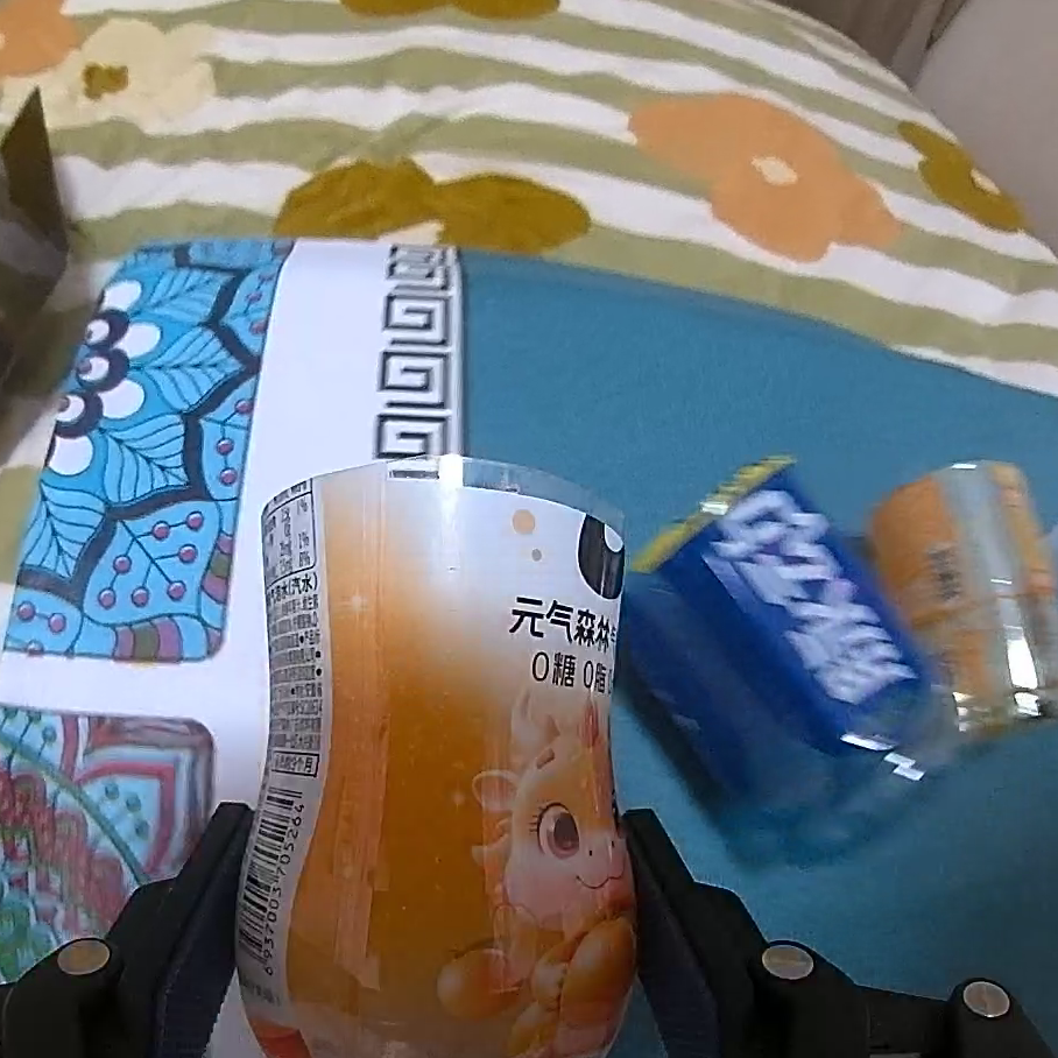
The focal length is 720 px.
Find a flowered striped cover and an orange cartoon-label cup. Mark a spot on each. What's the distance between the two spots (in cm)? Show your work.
Flowered striped cover: pixel (583, 110), depth ≈ 54.2 cm
Orange cartoon-label cup: pixel (434, 924), depth ≈ 7.4 cm
Difference across the image ≈ 55.1 cm
Depth difference = 54.2 − 7.4 = 46.8 cm
Total distance = √(difference across the image² + depth difference²) = √(55.1² + 46.8²) = 72.3 cm
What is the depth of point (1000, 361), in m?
0.498
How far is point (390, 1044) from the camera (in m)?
0.073
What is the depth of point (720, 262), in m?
0.501
